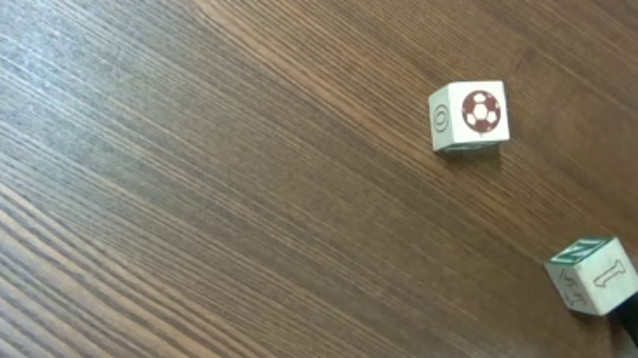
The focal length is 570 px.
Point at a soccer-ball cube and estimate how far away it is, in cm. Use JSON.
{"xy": [470, 119], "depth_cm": 27.7}
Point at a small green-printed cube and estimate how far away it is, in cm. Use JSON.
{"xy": [593, 273], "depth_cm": 28.5}
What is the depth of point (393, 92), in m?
0.303
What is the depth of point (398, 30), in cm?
30.6
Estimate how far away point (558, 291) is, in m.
0.313
